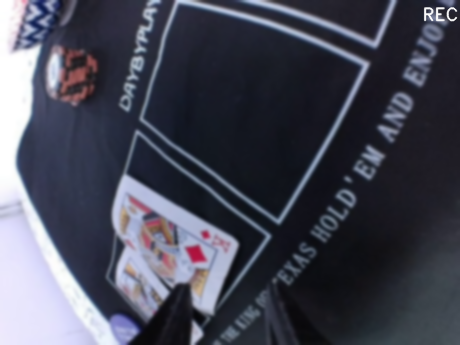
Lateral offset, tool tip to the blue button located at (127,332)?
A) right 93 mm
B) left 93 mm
B

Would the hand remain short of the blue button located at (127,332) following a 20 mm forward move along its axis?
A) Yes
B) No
A

